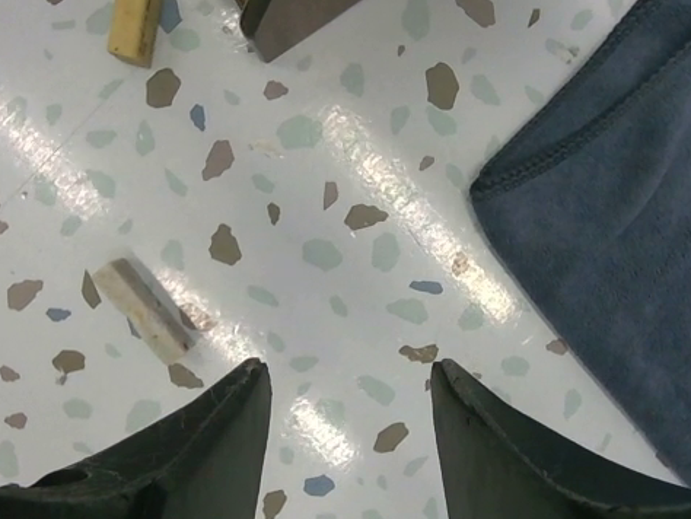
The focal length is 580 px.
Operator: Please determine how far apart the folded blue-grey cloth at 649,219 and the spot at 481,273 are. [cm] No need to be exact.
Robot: 8
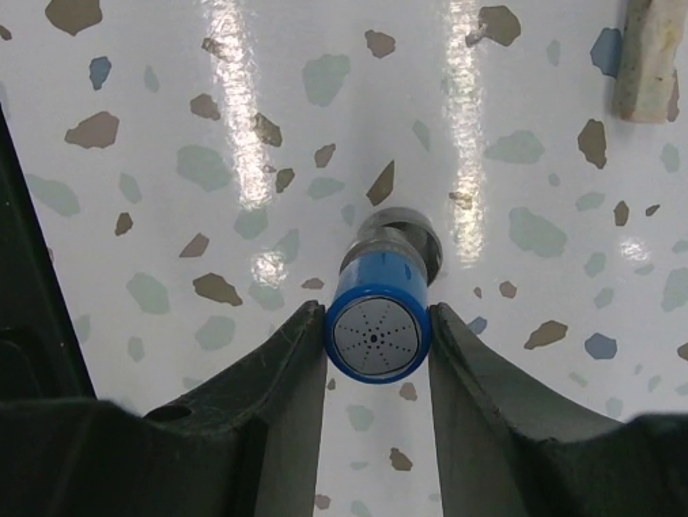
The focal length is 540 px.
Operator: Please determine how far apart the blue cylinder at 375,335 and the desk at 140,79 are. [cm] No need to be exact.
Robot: 13
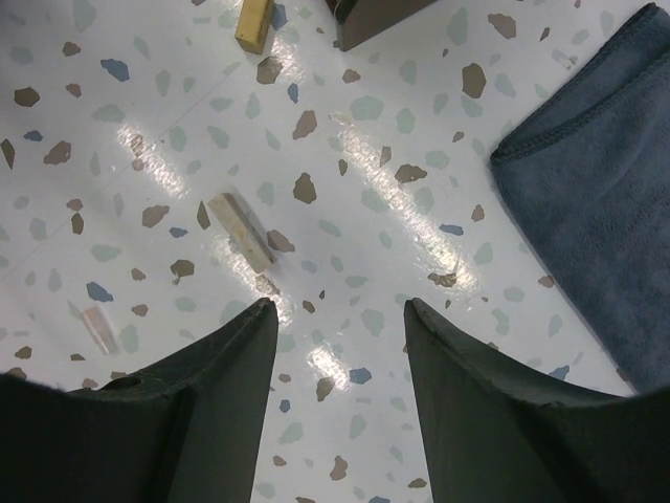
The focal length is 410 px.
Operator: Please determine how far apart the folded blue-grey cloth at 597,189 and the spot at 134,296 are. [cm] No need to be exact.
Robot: 31
